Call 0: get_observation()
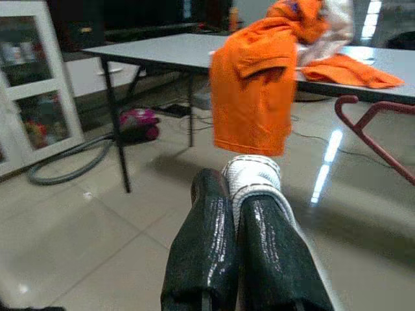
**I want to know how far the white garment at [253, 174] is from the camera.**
89 mm.

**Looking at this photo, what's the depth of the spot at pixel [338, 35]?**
690 mm.

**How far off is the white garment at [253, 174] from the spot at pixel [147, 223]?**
1055 mm.

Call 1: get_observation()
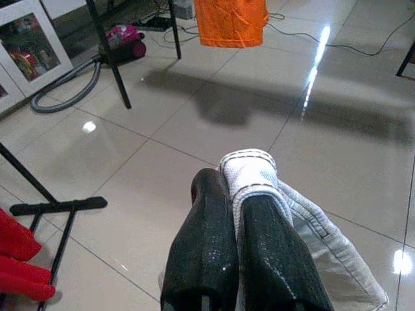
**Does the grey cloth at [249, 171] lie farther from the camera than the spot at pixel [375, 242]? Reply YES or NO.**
NO.

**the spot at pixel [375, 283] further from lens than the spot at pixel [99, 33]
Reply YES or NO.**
NO.

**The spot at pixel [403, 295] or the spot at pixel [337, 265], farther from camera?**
The spot at pixel [403, 295].

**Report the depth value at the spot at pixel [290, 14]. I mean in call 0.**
664 mm.

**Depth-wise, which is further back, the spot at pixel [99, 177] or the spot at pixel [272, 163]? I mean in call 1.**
The spot at pixel [99, 177].

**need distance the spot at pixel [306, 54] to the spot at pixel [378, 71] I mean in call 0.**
174 mm.

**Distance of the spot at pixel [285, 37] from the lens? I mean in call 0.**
615 mm.

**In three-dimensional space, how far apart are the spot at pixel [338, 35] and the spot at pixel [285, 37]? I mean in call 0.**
185 mm.

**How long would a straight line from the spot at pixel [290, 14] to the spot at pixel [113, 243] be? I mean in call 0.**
958 mm.

